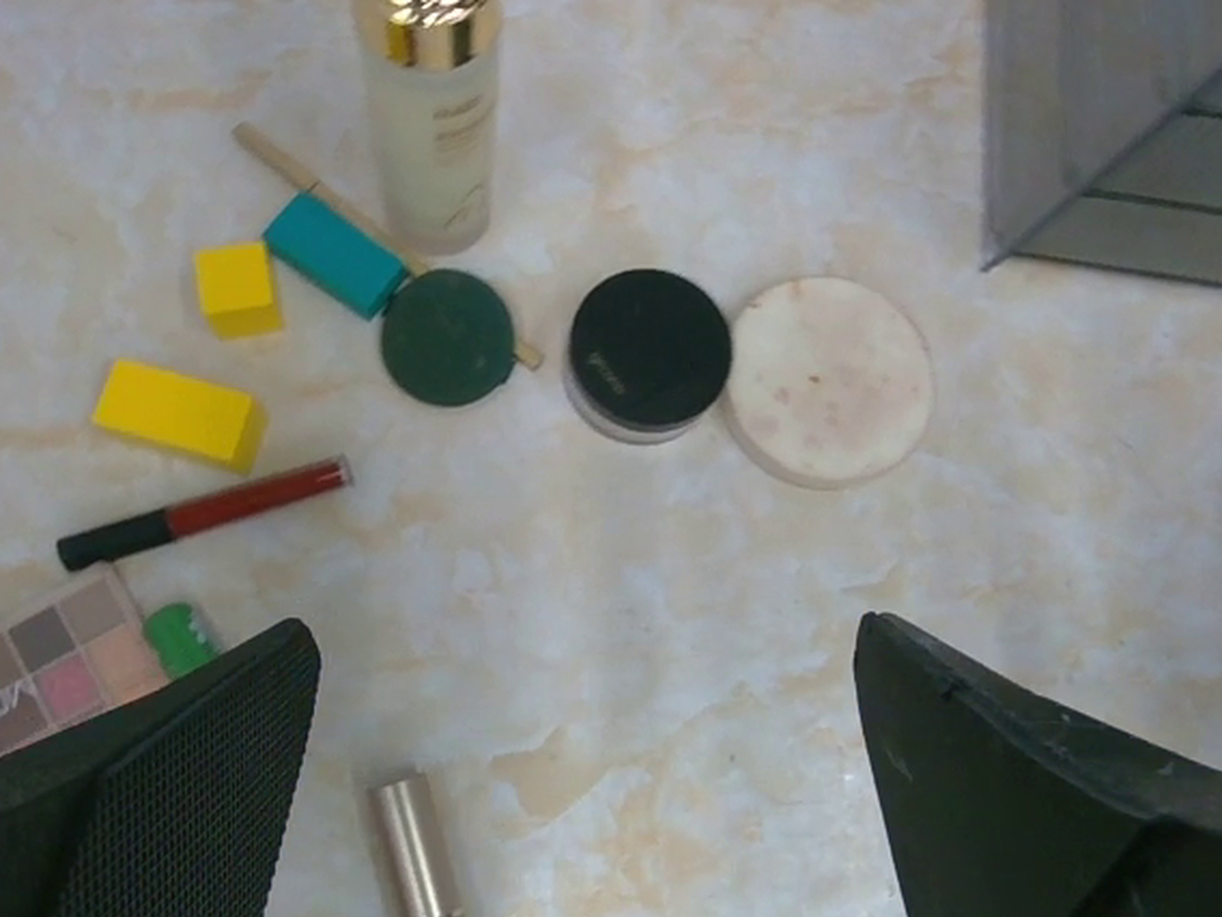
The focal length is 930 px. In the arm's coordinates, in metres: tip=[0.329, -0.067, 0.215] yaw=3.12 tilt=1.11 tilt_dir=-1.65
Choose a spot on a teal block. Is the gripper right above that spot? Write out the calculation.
Teal block: at (325, 248)
Spot straight below the gripper: (520, 698)
Error right in the picture ≈ -0.078 m
Error up in the picture ≈ 0.166 m
Picture right, in the arm's axes = (cos(yaw), sin(yaw)) = (cos(3.12), sin(3.12)) = (-1.000, 0.022)
Picture up, in the arm's axes = (-sin(yaw), cos(yaw)) = (-0.022, -1.000)
Move = error right × picture right + error up × picture up = -0.078 × (-1.000, 0.022) + 0.166 × (-0.022, -1.000) = (0.074, -0.168) m
New position = tip + move = (0.329, -0.067) + (0.074, -0.168) = (0.403, -0.235) m
Length of the move = √(0.074² + (-0.168)²) = 0.184 m
Lined up (within 0.02 m)? 0.184 ≥ 0.02, so no
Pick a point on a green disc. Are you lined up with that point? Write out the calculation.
Green disc: at (446, 332)
Spot straight below the gripper: (520, 698)
Error right in the picture ≈ -0.031 m
Error up in the picture ≈ 0.136 m
Picture right, in the arm's axes = (cos(yaw), sin(yaw)) = (cos(3.12), sin(3.12)) = (-1.000, 0.022)
Picture up, in the arm's axes = (-sin(yaw), cos(yaw)) = (-0.022, -1.000)
Move = error right × picture right + error up × picture up = -0.031 × (-1.000, 0.022) + 0.136 × (-0.022, -1.000) = (0.028, -0.137) m
New position = tip + move = (0.329, -0.067) + (0.028, -0.137) = (0.357, -0.204) m
Length of the move = √(0.028² + (-0.137)²) = 0.140 m
Lined up (within 0.02 m)? 0.140 ≥ 0.02, so no
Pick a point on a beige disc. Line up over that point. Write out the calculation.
Beige disc: at (827, 399)
Spot straight below the gripper: (520, 698)
Error right in the picture ≈ 0.118 m
Error up in the picture ≈ 0.116 m
Picture right, in the arm's axes = (cos(yaw), sin(yaw)) = (cos(3.12), sin(3.12)) = (-1.000, 0.022)
Picture up, in the arm's axes = (-sin(yaw), cos(yaw)) = (-0.022, -1.000)
Move = error right × picture right + error up × picture up = 0.118 × (-1.000, 0.022) + 0.116 × (-0.022, -1.000) = (-0.121, -0.113) m
New position = tip + move = (0.329, -0.067) + (-0.121, -0.113) = (0.208, -0.180) m
Length of the move = √((-0.121)² + (-0.113)²) = 0.166 m
Lined up before the move (within 0.02 m)? 0.166 ≥ 0.02, so no
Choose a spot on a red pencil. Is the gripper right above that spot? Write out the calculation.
Red pencil: at (155, 528)
Spot straight below the gripper: (520, 698)
Error right in the picture ≈ -0.130 m
Error up in the picture ≈ 0.057 m
Picture right, in the arm's axes = (cos(yaw), sin(yaw)) = (cos(3.12), sin(3.12)) = (-1.000, 0.022)
Picture up, in the arm's axes = (-sin(yaw), cos(yaw)) = (-0.022, -1.000)
Move = error right × picture right + error up × picture up = -0.130 × (-1.000, 0.022) + 0.057 × (-0.022, -1.000) = (0.129, -0.060) m
New position = tip + move = (0.329, -0.067) + (0.129, -0.060) = (0.458, -0.127) m
Length of the move = √(0.129² + (-0.060)²) = 0.142 m
Lined up (within 0.02 m)? 0.142 ≥ 0.02, so no
